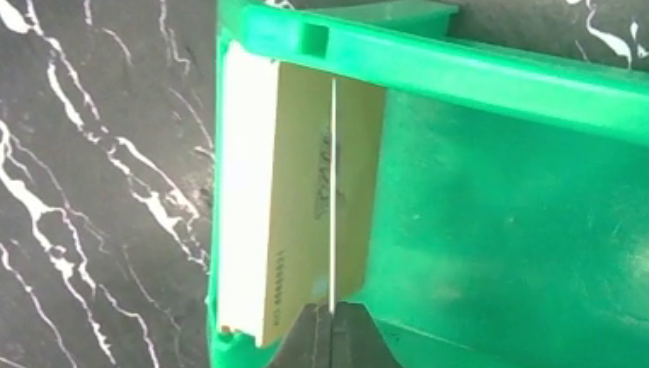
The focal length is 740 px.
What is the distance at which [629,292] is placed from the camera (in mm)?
216

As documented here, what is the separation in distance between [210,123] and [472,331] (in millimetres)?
118

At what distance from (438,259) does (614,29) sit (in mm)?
89

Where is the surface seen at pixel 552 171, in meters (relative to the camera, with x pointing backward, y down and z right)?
(-0.216, -0.004, 0.067)

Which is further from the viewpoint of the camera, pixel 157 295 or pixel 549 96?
pixel 157 295

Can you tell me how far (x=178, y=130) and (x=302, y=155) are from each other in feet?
0.31

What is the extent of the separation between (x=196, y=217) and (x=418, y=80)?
0.15m

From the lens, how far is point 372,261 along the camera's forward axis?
254 mm

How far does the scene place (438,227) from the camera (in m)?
0.24

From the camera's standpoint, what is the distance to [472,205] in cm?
23.1

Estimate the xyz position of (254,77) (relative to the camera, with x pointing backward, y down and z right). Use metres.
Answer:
(-0.178, -0.025, -0.016)

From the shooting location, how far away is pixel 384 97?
0.23 meters

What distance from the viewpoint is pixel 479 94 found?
0.468 feet

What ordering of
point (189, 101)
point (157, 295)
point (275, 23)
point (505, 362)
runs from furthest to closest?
point (157, 295), point (189, 101), point (505, 362), point (275, 23)

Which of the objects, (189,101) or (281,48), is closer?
(281,48)

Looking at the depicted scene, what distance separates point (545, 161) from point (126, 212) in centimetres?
16.8

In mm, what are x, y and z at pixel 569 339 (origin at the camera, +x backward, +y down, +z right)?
(-228, 49, 77)

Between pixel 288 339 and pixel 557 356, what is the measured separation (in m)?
0.14

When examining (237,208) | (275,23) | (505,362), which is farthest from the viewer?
(505,362)

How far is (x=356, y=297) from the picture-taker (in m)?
0.26

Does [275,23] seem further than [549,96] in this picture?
Yes

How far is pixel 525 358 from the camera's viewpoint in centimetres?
23.7

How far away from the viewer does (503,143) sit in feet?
0.72
